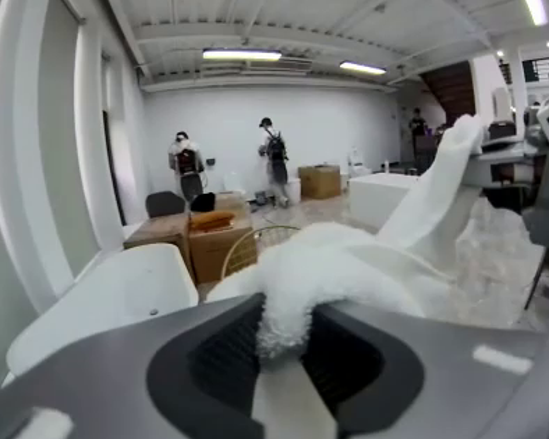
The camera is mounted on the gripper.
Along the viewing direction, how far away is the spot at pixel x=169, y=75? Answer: Somewhere near 305 centimetres.
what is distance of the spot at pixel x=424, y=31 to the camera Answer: Looks like 206 centimetres.
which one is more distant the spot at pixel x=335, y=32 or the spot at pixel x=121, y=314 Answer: That's the spot at pixel x=335, y=32.
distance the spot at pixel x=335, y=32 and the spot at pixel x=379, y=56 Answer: About 107 centimetres, straight-line.
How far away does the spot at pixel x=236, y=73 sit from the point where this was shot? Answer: Estimated at 314 centimetres.
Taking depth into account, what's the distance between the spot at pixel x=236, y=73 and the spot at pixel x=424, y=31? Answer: Roughly 327 centimetres in a straight line.
